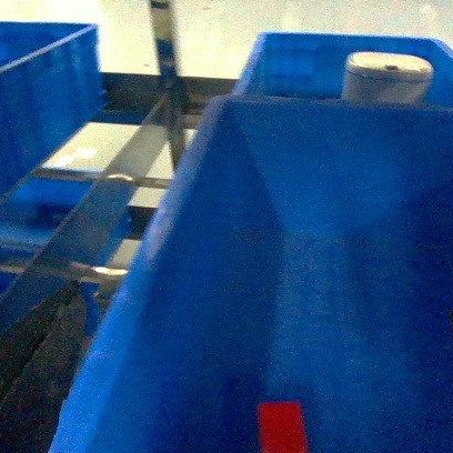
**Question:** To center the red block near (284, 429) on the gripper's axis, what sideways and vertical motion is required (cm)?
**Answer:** right 2.9 centimetres, down 22.4 centimetres

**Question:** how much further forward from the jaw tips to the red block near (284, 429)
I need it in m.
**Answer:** ~0.111 metres

